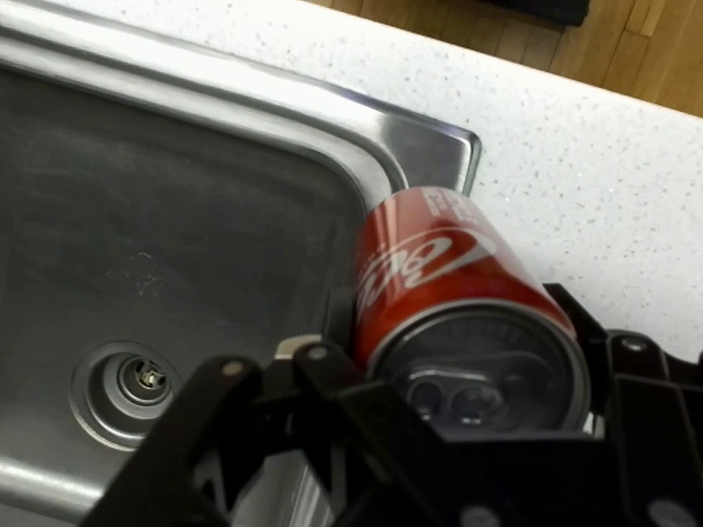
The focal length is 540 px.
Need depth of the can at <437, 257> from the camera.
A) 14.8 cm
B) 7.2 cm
A) 14.8 cm
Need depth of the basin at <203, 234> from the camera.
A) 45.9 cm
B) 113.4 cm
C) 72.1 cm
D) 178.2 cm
A) 45.9 cm
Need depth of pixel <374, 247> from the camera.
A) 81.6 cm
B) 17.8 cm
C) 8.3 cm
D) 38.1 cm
B) 17.8 cm
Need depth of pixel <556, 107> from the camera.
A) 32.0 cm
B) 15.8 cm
A) 32.0 cm
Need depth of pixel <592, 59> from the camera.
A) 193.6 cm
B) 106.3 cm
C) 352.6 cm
B) 106.3 cm
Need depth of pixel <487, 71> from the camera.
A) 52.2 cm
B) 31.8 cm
B) 31.8 cm
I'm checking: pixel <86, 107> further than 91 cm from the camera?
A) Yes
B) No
B) No
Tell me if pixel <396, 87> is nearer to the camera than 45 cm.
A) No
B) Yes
B) Yes
